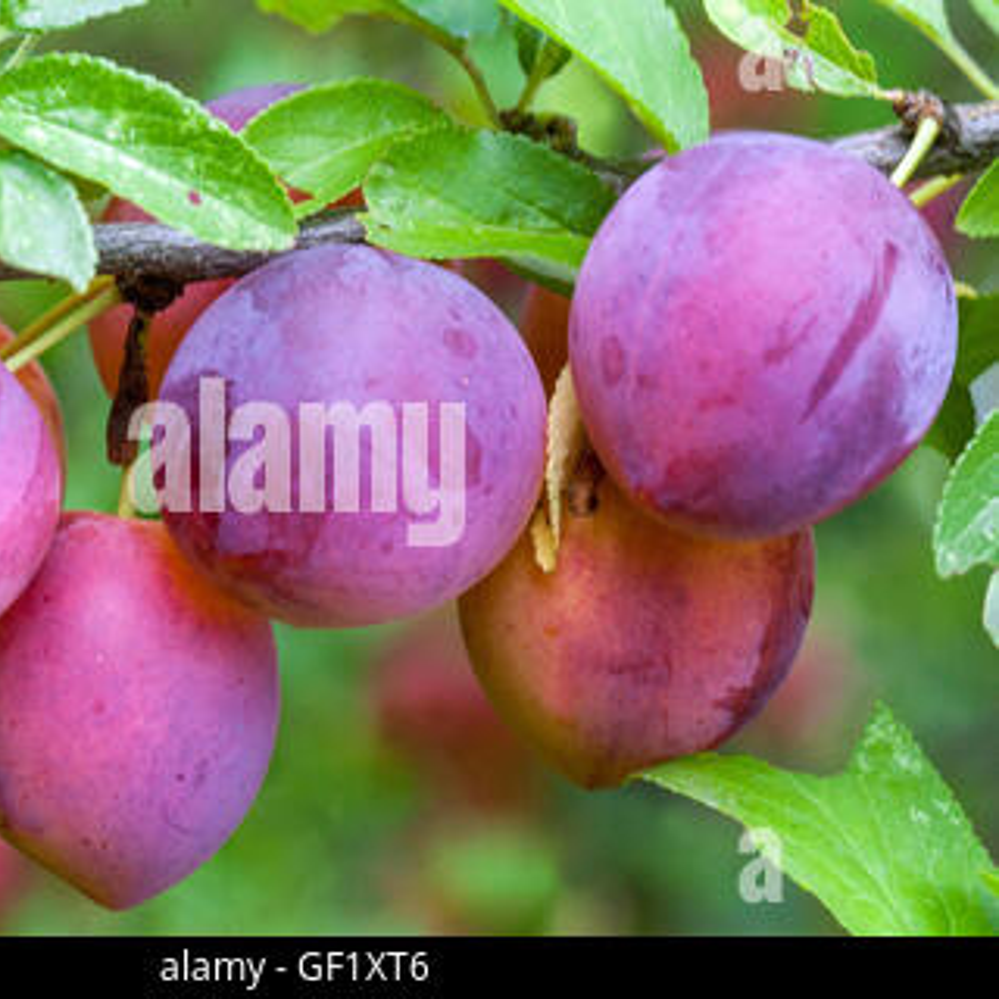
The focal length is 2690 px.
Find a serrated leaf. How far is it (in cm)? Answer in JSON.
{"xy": [142, 148], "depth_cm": 26.2}
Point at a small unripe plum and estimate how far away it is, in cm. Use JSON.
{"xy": [760, 335], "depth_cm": 26.4}
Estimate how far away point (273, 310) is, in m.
0.276
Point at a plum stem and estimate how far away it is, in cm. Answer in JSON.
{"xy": [63, 329], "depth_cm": 29.9}
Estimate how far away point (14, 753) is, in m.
0.291
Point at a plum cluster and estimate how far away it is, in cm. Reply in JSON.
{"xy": [326, 491], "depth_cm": 27.0}
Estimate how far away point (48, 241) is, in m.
0.254
